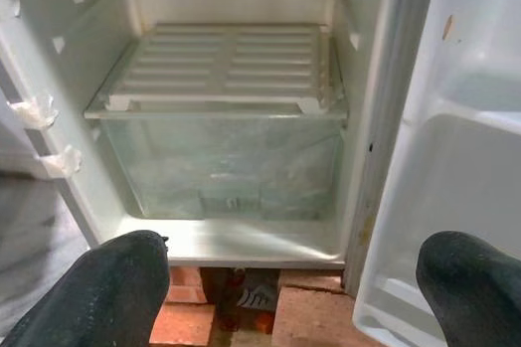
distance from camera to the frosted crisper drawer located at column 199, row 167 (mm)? 648 mm
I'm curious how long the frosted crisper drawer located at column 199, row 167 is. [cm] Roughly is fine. 34 cm
